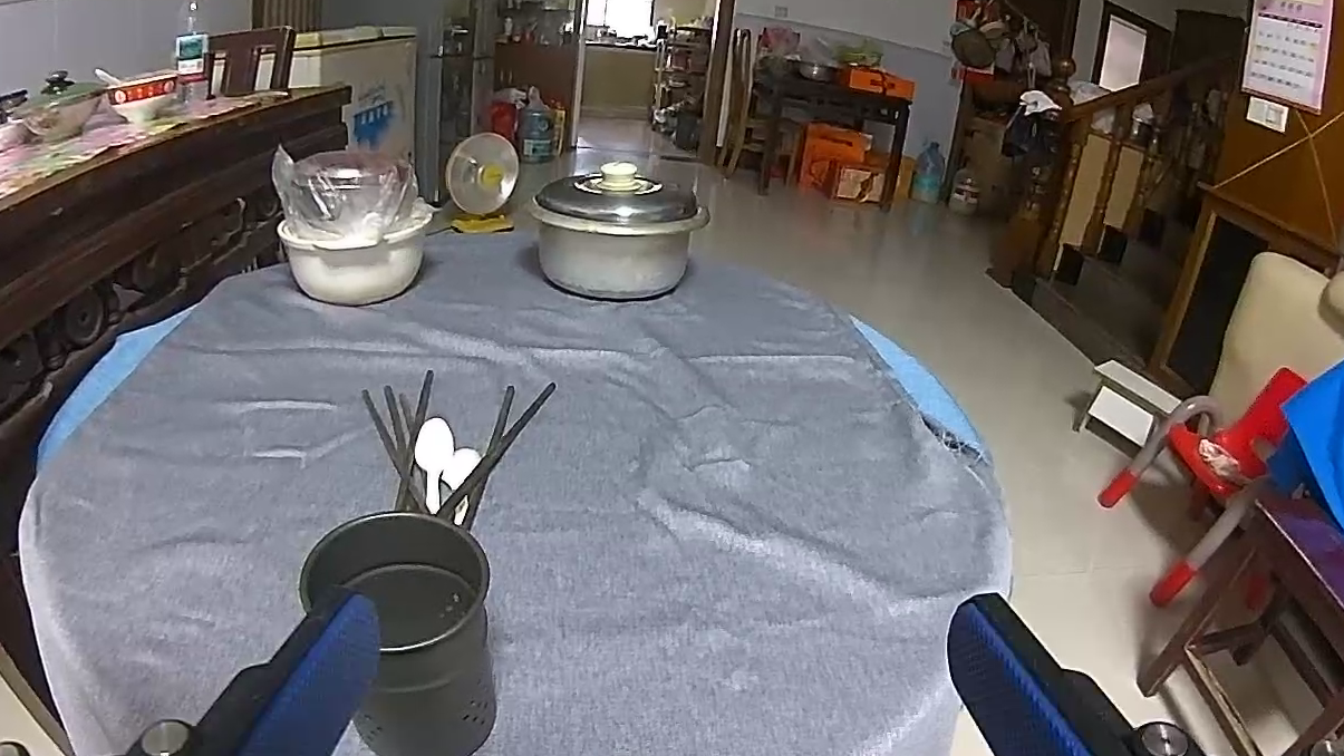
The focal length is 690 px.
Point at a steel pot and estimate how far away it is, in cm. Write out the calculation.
Location: (612, 238)
Endpoints: (534, 198), (686, 266)
Size in the image = sqrt((686 - 534)^2 + (266 - 198)^2) = 167 px
True size ≈ 19.2 cm
Distance = focal length * true size / size in the image = 690 * 19.2 / 167 = 79.3 cm
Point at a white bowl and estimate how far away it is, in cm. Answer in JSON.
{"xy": [334, 273], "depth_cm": 66.5}
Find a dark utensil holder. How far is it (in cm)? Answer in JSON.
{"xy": [426, 710], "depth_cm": 25.0}
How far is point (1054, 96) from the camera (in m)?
2.622
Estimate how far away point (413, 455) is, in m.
0.483
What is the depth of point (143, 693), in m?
0.265
